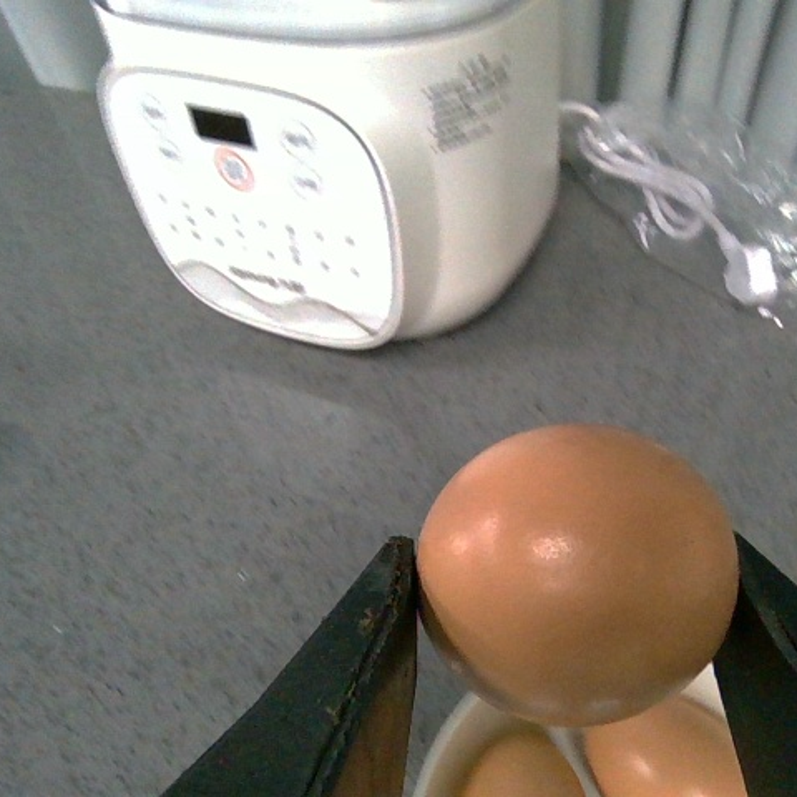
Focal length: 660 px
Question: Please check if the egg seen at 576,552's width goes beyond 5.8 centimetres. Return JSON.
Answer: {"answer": false}

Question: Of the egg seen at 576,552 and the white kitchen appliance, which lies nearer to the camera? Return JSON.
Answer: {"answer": "egg"}

